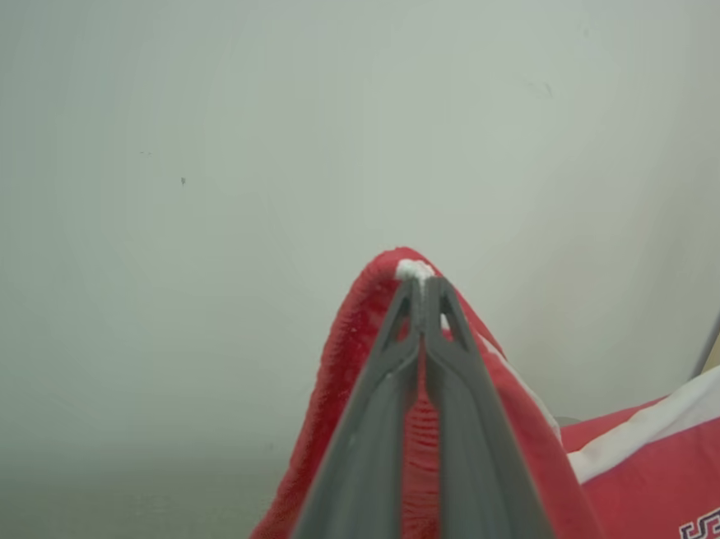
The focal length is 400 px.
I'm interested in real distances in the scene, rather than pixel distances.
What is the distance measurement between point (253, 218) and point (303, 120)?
0.129 metres

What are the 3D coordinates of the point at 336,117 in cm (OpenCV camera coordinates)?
(-2.8, -18.4, 49.1)

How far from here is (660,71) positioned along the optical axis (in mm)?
562

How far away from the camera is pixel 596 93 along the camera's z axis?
1.767ft

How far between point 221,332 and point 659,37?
2.504 feet

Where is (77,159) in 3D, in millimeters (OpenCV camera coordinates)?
(-266, -104, 408)

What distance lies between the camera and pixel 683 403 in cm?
20.3

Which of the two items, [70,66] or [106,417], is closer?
[70,66]

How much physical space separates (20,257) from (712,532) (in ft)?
1.898

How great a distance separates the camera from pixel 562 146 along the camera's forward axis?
0.536 metres

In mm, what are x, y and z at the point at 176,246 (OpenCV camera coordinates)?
(-198, -25, 460)

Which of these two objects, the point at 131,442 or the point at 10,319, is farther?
the point at 131,442

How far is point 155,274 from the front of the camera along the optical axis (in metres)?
0.459

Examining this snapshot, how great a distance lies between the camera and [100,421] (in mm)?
471

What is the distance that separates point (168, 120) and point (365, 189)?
8.98 inches

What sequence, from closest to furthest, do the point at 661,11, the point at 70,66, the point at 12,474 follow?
the point at 70,66 < the point at 12,474 < the point at 661,11

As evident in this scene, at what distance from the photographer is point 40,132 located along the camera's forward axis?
0.392 m

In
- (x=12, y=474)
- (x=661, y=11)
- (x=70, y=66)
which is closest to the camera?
(x=70, y=66)

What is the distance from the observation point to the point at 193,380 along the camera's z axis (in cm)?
50.3

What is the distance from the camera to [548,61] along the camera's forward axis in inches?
20.12

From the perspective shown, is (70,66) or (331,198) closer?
(70,66)

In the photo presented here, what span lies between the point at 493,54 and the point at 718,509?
1.703 ft

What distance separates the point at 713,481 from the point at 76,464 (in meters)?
0.596
